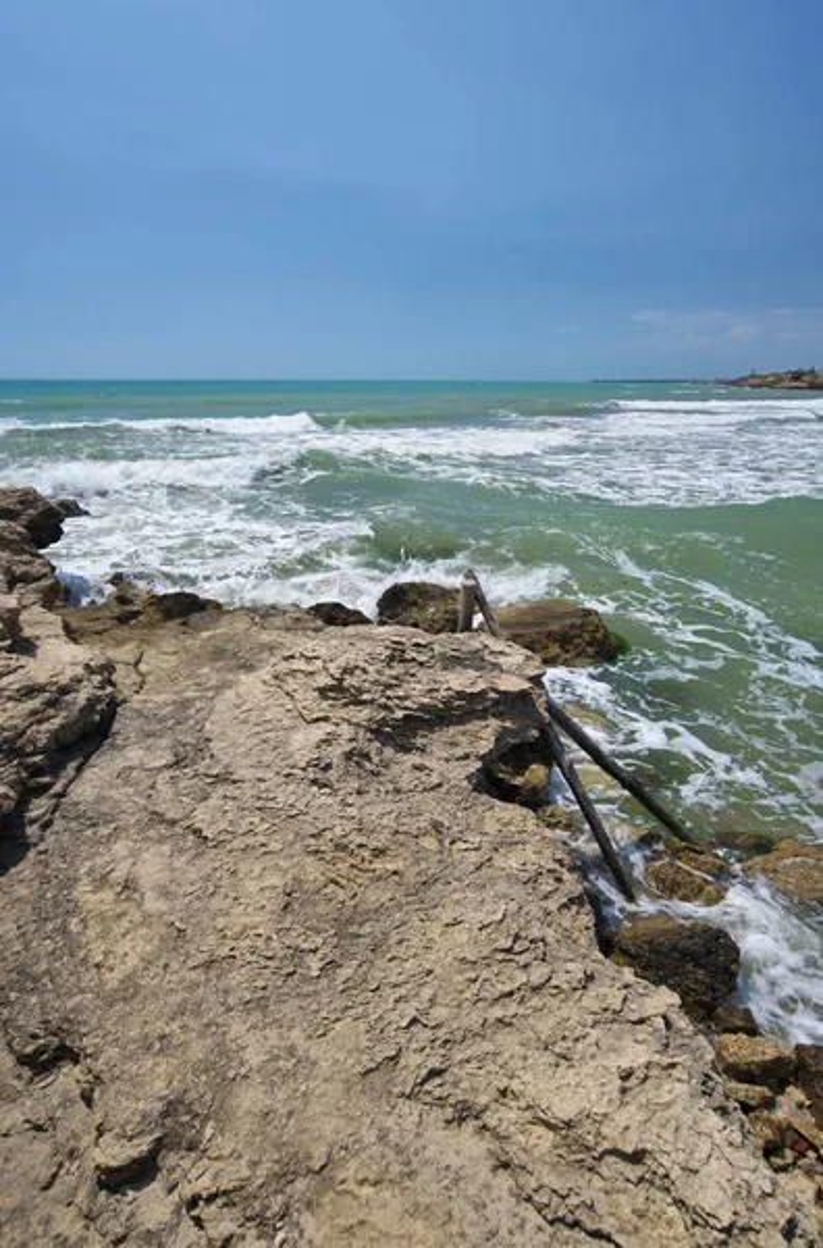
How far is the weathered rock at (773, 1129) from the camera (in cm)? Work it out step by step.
Opposite edges: (757, 1109), (774, 1153)
Real size ~ 22.9 cm
Size in pixels = sqrt((774 - 757)**2 + (1153 - 1109)**2) = 47 px
Focal length ~ 680 px
Distance from the camera = focal length * real size / size in pixels = 680 * 22.9 / 47 = 331.3 cm
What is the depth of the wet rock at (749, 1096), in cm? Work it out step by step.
Opposite edges: (725, 1087), (775, 1098)
Real size ~ 26.2 cm
Size in pixels = sqrt((775 - 725)**2 + (1098 - 1087)**2) = 51 px
Distance from the camera = focal length * real size / size in pixels = 680 * 26.2 / 51 = 349.3 cm
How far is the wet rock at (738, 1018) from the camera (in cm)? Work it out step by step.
Opposite edges: (711, 1022), (758, 1026)
Real size ~ 27.7 cm
Size in pixels = sqrt((758 - 711)**2 + (1026 - 1022)**2) = 47 px
Distance from the camera = focal length * real size / size in pixels = 680 * 27.7 / 47 = 400.8 cm
